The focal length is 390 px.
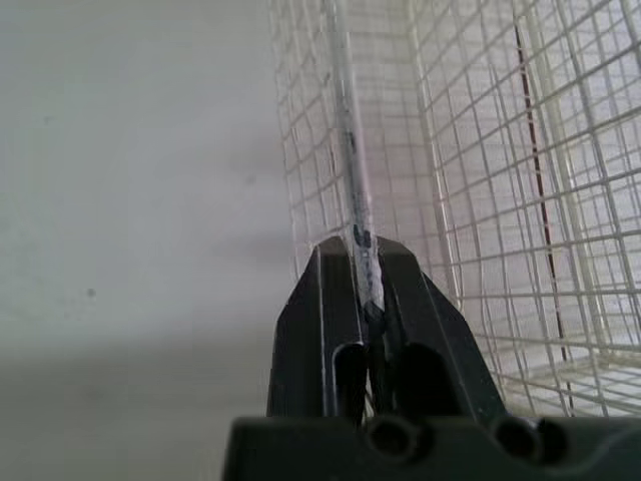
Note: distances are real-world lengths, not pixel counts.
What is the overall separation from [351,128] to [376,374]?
0.043 metres

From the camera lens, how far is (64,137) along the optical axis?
15.4cm

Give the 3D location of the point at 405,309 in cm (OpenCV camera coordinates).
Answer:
(1.4, 1.2, 6.6)

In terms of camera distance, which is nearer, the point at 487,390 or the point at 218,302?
the point at 487,390

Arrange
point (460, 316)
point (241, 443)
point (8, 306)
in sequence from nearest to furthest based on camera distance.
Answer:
1. point (241, 443)
2. point (460, 316)
3. point (8, 306)

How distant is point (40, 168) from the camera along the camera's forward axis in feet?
0.494

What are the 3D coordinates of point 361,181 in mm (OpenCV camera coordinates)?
(7, -11, 71)

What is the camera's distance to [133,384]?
143 millimetres

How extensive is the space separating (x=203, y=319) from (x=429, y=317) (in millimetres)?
111

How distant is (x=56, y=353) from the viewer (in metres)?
0.140

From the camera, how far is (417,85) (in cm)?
19.4

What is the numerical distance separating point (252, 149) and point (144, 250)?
0.200 ft

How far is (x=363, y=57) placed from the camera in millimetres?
191

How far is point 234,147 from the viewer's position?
16.8cm

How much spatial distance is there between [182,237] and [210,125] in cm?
5.0

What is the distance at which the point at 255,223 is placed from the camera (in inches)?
6.49

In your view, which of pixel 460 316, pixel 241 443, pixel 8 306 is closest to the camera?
pixel 241 443

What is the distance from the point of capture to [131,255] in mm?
152

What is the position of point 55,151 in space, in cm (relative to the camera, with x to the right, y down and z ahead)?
(-10.6, -3.5, 15.3)

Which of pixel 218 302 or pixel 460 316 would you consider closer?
pixel 460 316

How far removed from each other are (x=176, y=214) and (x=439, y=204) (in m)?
0.118

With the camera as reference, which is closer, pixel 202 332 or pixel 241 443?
pixel 241 443

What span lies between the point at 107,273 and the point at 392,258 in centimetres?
12.1
